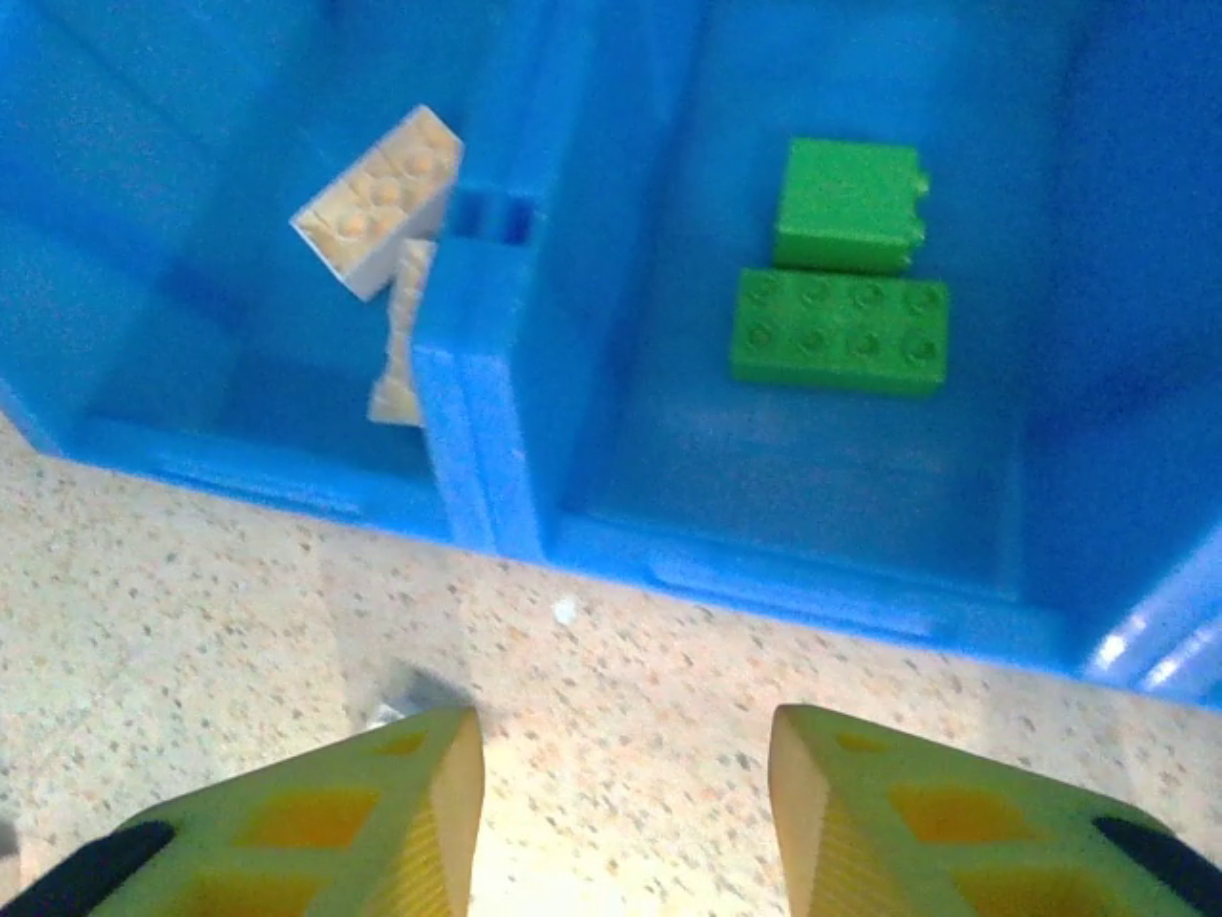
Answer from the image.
Q: If the robot shifts sideways to the camera's right, does it go toward or away from the green lego at x=850, y=195?
A: toward
Q: If the image were rotated by two quarter turns, would the small green brick at x=808, y=329 sit on the right or left?
A: left
